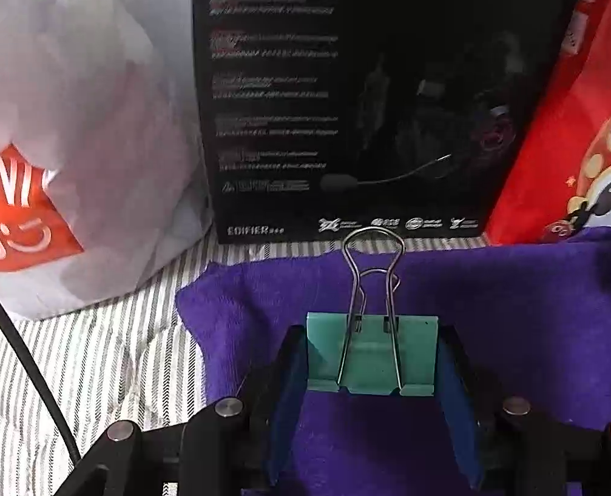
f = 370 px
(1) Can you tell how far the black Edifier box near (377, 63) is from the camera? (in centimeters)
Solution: Its depth is about 17.4cm.
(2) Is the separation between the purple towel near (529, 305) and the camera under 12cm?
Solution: No.
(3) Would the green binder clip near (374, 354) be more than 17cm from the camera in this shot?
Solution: No.
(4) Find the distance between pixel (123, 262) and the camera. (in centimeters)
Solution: Its depth is about 21.0cm.
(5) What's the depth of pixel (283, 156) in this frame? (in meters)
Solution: About 0.216m.
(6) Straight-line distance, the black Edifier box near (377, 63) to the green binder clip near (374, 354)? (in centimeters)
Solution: Roughly 14.5cm.
